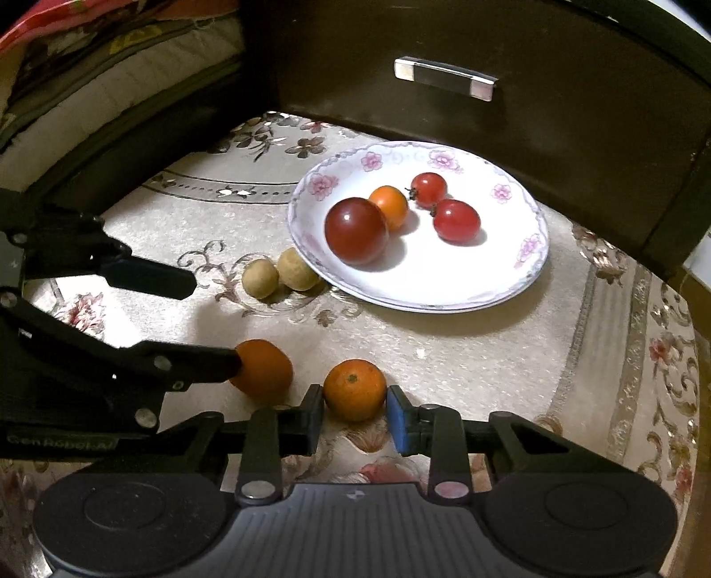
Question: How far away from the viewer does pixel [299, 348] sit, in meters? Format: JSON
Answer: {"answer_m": 0.191}

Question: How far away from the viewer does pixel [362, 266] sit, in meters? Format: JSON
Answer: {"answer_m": 0.213}

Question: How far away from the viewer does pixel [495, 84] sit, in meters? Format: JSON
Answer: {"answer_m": 0.201}

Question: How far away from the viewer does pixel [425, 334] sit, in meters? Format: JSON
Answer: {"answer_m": 0.193}

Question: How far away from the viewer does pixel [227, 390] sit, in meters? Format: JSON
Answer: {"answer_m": 0.174}

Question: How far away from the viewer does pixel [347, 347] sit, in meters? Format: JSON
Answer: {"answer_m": 0.190}

